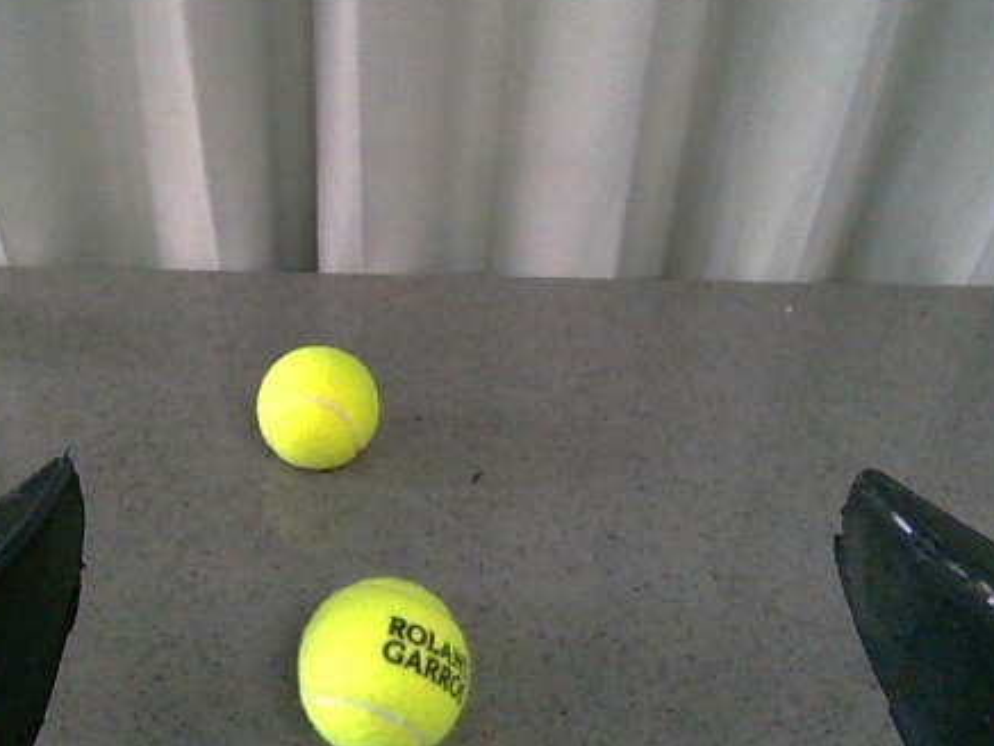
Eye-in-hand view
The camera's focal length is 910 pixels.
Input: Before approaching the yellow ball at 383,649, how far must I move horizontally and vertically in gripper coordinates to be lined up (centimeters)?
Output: left by 0.4, down by 21.2
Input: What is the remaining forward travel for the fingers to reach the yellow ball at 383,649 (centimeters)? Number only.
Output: 14.5
